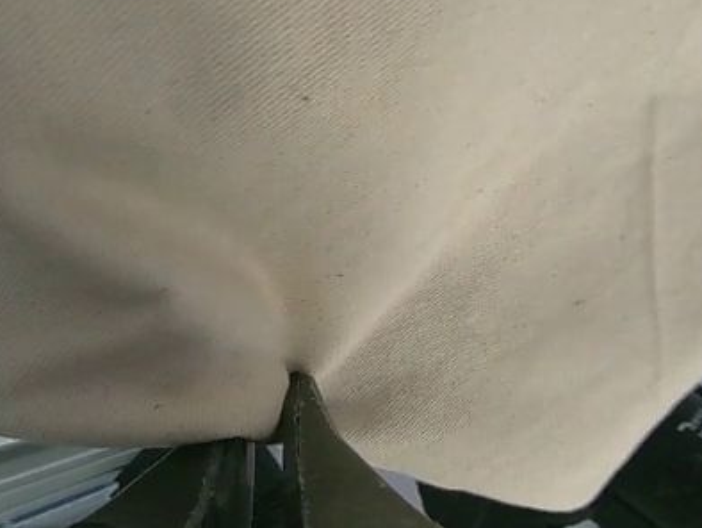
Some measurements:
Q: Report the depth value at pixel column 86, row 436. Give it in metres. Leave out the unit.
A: 0.114
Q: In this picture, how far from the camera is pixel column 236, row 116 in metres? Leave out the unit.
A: 0.114
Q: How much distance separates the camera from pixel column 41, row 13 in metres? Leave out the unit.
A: 0.090
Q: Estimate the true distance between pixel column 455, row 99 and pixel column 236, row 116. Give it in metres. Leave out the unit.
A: 0.051
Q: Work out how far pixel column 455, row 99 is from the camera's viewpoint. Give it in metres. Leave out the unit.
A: 0.145
